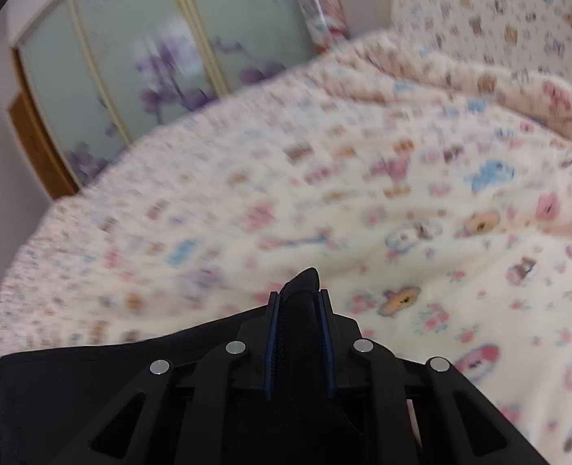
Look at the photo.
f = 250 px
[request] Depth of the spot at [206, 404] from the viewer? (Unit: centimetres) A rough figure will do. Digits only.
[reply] 5
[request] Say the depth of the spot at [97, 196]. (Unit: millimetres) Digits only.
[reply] 719
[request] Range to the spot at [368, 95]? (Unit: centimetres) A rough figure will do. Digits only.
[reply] 42
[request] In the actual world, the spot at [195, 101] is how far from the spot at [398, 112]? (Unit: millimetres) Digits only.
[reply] 1714
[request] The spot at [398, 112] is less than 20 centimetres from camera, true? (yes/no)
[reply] no
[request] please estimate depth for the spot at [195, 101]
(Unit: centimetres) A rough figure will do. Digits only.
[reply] 158
